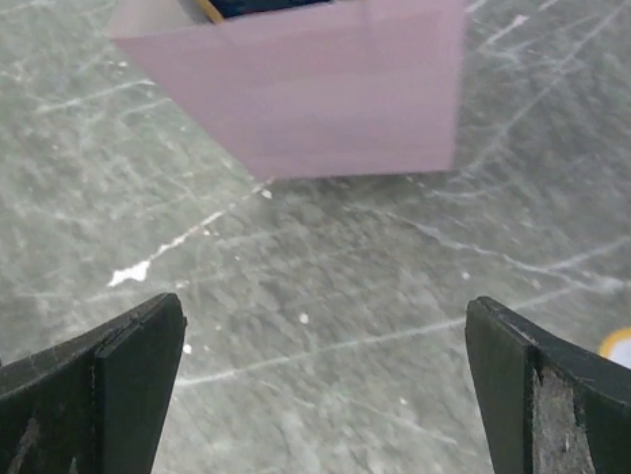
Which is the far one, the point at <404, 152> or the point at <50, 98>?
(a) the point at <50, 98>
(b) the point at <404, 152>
a

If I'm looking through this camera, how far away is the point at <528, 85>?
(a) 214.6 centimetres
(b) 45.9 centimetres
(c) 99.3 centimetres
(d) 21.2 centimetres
b

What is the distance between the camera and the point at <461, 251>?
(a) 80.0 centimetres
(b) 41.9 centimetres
b

